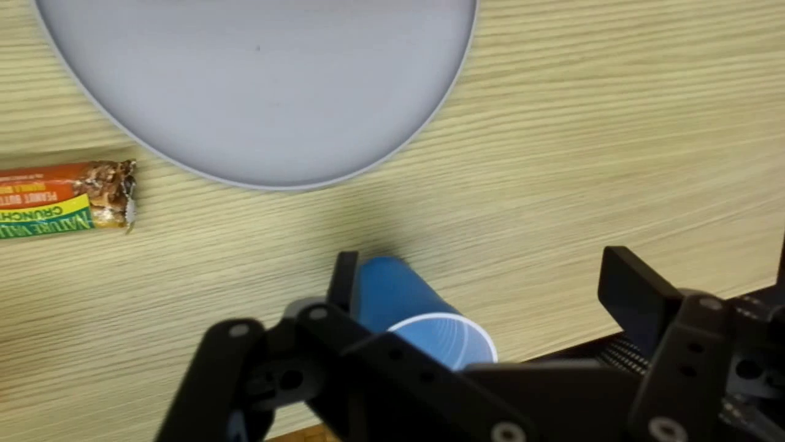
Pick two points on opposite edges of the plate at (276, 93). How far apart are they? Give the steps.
Physical span ≈ 22.6 cm
Edge pixels: (87, 94), (446, 94)
Span in the image = 446 − 87 = 359 px
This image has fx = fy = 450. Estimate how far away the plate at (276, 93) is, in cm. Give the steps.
Distance from the camera = focal length × physical span ÷ span in the image = 450 × 22.6 ÷ 359 = 28.3 cm
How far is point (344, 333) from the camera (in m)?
0.106
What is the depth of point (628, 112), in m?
0.376
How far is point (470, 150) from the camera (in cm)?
35.1
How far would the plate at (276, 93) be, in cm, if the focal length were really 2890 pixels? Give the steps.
Distance from the camera = focal length × physical span ÷ span in the image = 2890 × 22.6 ÷ 359 = 181.9 cm
